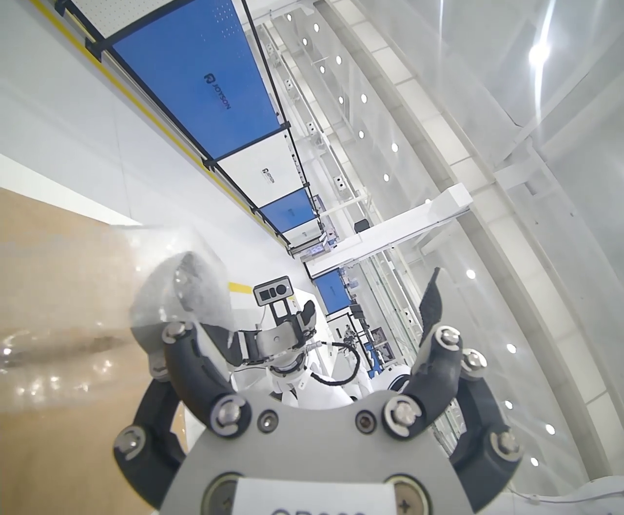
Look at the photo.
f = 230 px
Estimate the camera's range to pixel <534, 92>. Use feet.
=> 15.0 ft
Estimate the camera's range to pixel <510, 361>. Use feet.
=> 22.1 ft
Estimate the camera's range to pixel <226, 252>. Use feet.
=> 7.8 ft
